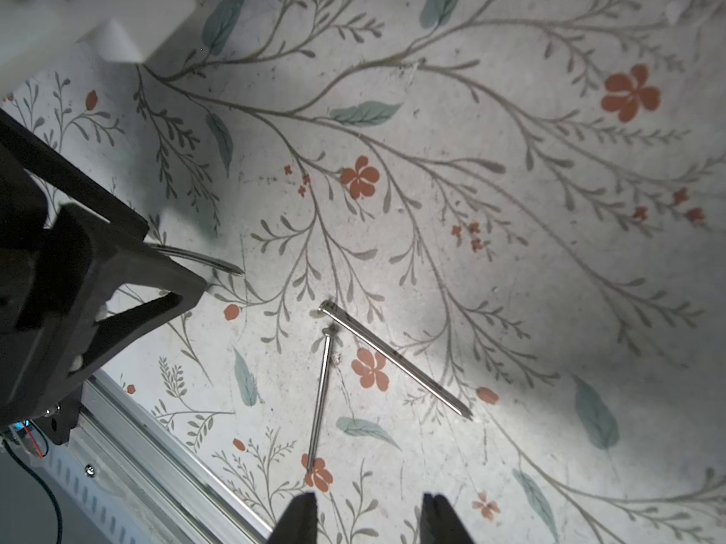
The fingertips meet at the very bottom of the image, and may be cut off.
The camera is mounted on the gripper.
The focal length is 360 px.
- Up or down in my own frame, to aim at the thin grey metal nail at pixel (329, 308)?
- Up.
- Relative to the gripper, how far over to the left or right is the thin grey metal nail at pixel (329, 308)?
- 2.0 cm left.
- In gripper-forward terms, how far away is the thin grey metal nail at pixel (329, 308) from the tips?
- 7.7 cm.
